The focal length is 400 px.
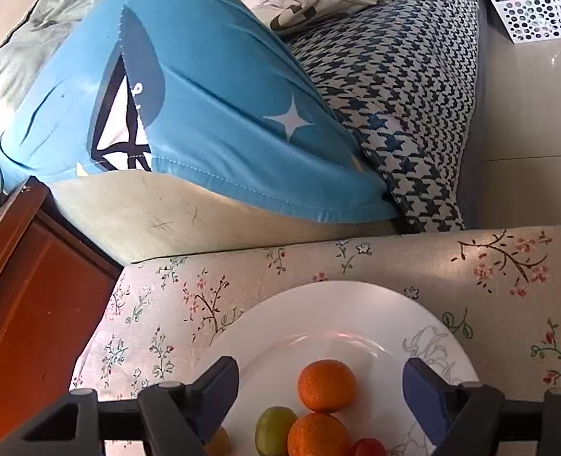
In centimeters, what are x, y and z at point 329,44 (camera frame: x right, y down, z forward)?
(4.8, -19.9, 40.4)

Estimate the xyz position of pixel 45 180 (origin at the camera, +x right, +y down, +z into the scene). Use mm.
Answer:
(-240, -54, 362)

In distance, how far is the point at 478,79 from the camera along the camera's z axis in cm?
60.9

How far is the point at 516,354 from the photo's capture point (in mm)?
162

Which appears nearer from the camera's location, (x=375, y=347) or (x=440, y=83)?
(x=375, y=347)

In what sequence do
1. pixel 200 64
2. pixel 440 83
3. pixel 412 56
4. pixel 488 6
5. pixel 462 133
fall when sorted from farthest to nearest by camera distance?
pixel 488 6 → pixel 462 133 → pixel 440 83 → pixel 412 56 → pixel 200 64

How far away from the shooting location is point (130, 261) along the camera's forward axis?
447 millimetres

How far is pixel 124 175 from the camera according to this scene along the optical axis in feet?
0.979

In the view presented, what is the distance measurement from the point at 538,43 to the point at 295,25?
77.7cm

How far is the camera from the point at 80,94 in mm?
238

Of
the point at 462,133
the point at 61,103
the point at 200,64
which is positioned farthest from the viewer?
the point at 462,133

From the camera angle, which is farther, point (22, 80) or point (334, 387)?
point (22, 80)

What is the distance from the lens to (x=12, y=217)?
1.148 feet

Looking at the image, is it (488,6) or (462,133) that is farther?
(488,6)

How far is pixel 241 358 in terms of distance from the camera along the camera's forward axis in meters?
0.252

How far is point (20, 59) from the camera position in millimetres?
532

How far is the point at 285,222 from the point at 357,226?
0.163 ft

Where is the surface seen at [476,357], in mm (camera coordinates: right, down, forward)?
(95, 62, 174)

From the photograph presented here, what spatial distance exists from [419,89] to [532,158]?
39.5 centimetres

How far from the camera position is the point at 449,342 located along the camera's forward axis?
0.565 feet

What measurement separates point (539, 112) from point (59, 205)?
0.859m

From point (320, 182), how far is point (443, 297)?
101mm

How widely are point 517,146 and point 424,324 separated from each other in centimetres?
66.1
